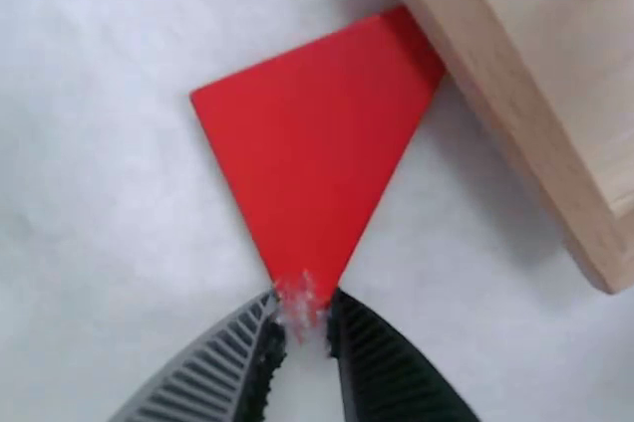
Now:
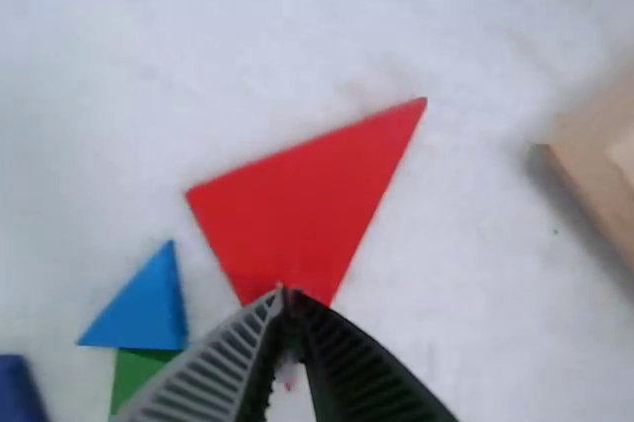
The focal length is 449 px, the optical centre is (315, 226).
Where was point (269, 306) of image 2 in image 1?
on the gripper
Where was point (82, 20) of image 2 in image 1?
out of view
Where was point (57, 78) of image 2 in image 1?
out of view
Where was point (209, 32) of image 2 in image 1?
out of view
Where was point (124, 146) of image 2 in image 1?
out of view
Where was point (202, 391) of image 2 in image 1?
on the gripper
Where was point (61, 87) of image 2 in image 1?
out of view
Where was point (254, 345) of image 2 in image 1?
on the gripper
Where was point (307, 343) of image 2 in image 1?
on the gripper
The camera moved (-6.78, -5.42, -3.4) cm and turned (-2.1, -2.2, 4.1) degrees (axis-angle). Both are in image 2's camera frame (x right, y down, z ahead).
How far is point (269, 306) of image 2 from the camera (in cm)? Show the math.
Match in image 1: it moves with the camera, so can't triangulate
Estimated depth ~ 11.6 cm
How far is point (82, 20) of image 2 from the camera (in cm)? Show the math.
Match in image 1: out of view, so can't triangulate
Estimated depth ~ 11.5 cm
